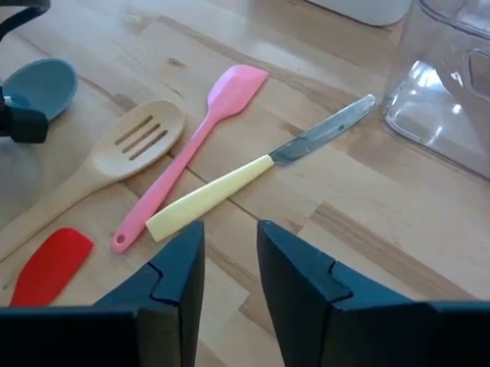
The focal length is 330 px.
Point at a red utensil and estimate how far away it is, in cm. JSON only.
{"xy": [54, 264], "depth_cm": 25.1}
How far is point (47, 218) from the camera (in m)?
0.273
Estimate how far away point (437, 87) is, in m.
0.214
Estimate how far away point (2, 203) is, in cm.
28.8
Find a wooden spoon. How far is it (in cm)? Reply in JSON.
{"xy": [138, 141], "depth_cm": 29.2}
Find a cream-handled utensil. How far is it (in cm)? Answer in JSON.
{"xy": [185, 210], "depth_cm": 24.6}
